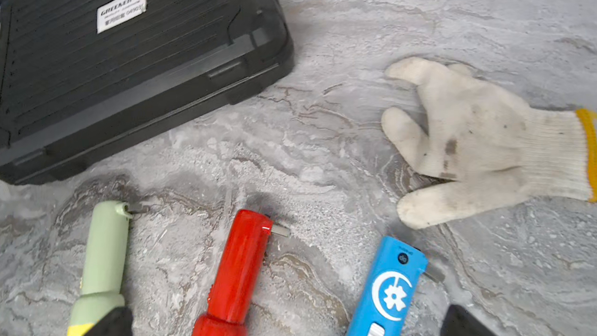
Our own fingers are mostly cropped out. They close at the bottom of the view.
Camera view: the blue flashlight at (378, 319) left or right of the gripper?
Should be right.
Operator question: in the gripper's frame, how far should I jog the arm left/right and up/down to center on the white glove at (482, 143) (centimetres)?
The alignment correction needed for the white glove at (482, 143) in gripper coordinates is 16.4 cm right and 3.2 cm down.
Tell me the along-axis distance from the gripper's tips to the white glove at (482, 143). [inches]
7.2 in forward.
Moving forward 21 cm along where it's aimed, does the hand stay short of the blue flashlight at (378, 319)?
no
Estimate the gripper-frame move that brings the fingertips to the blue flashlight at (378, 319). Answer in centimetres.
It's 6.5 cm right, 12.6 cm down and 9.5 cm forward.
